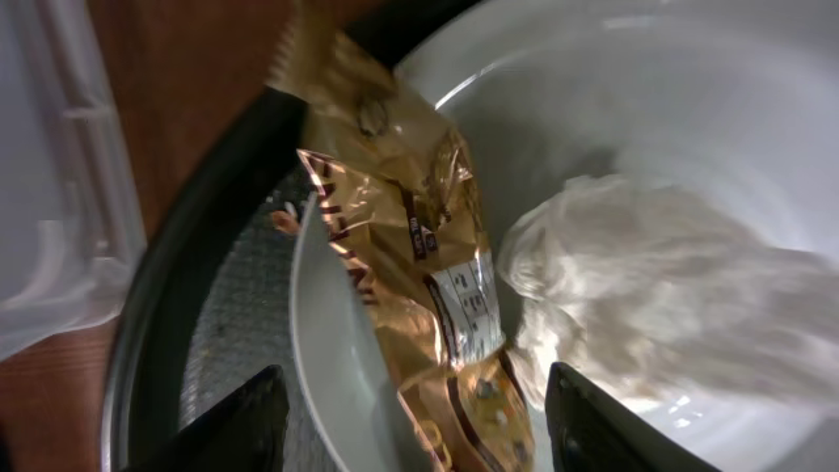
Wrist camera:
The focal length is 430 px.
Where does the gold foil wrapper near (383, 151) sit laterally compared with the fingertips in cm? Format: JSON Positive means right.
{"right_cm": -0.7}
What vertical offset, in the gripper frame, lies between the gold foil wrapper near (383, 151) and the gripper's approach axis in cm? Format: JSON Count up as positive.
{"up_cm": 4.7}
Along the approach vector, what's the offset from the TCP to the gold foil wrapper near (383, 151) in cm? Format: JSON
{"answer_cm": 2.4}
